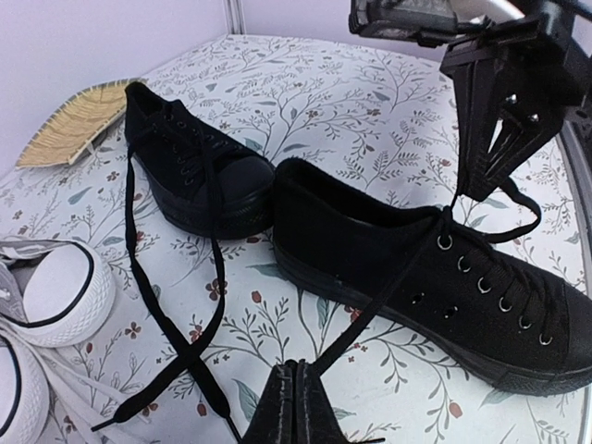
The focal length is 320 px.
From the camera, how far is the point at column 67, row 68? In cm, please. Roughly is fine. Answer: 39 centimeters.
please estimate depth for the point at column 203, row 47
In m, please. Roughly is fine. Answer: 0.60 meters.
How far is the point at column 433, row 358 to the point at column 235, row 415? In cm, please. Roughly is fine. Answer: 12 centimeters.
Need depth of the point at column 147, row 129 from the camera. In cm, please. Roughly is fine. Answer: 26 centimeters.
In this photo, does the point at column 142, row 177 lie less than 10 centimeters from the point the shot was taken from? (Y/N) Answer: N.
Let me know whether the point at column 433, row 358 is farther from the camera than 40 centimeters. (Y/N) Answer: N.
